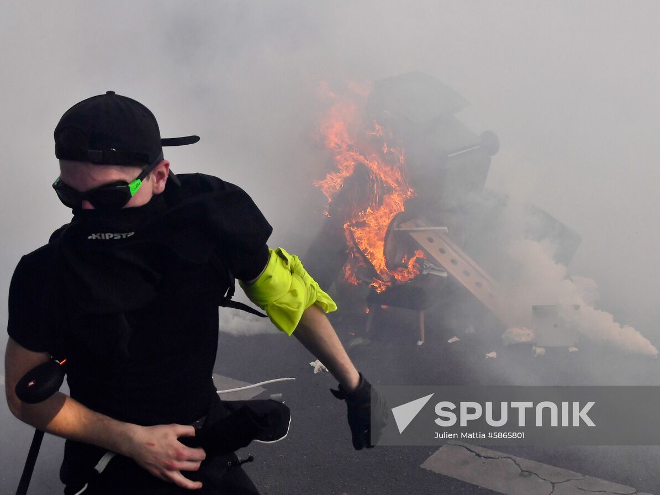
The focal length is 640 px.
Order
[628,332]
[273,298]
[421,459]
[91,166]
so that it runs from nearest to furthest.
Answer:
1. [91,166]
2. [273,298]
3. [421,459]
4. [628,332]

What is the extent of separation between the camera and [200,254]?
1657 mm

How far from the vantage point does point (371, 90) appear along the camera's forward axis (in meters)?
7.29

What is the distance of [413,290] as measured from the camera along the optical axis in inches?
249

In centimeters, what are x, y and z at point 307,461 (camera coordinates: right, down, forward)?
(-15, 141, 418)

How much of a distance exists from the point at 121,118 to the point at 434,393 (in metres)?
4.01

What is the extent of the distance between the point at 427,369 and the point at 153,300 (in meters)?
4.20

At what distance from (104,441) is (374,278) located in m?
5.08

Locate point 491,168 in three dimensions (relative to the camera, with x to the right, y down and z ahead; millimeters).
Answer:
(2221, -1080, 8671)

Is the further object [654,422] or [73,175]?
[654,422]

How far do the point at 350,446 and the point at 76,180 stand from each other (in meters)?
3.27

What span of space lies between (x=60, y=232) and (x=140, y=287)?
254 mm

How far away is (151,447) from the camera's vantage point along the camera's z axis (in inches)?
61.3

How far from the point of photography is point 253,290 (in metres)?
1.87

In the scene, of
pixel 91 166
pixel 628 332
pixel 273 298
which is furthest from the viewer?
pixel 628 332

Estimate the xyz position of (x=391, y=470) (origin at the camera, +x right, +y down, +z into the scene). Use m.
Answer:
(0.39, 1.40, 4.00)

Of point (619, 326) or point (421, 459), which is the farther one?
point (619, 326)

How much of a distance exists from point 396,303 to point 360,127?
1.94 metres

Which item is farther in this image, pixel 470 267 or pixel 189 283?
pixel 470 267

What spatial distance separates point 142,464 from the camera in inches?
61.7

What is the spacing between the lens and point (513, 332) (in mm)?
6070

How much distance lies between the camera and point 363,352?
19.7 ft

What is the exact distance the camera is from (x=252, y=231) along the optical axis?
175 centimetres
